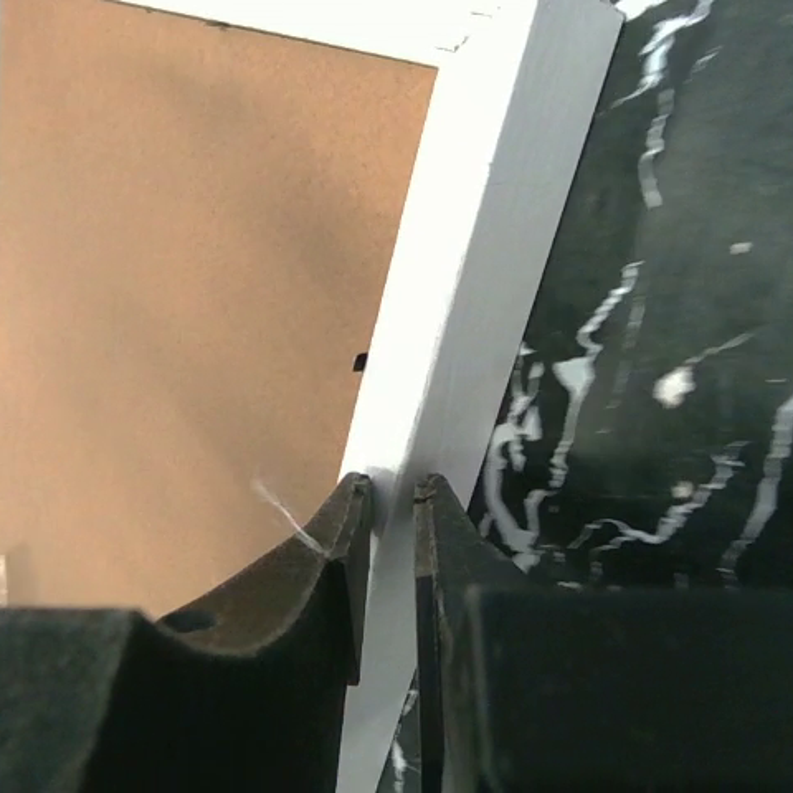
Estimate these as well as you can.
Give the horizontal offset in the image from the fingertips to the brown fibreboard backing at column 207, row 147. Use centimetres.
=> left: 6.0 centimetres
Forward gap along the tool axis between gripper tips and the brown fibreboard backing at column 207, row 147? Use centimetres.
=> 12.2 centimetres
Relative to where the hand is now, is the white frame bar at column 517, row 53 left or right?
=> right
